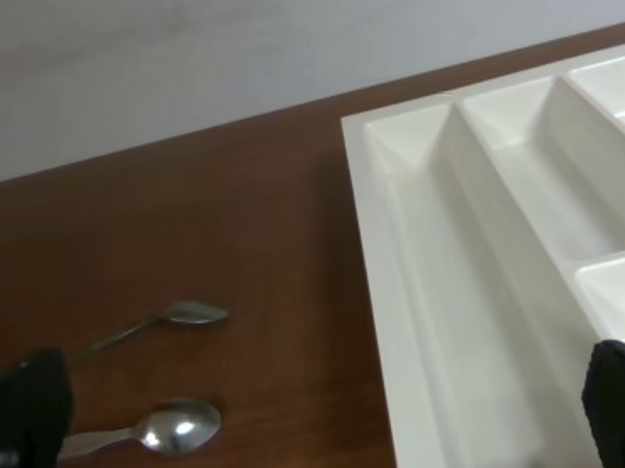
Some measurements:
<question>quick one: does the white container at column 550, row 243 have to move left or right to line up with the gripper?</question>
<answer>Left</answer>
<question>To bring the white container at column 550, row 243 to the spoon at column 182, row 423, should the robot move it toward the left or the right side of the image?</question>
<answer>Left</answer>
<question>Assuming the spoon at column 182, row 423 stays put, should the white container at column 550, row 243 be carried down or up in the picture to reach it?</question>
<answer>Down</answer>
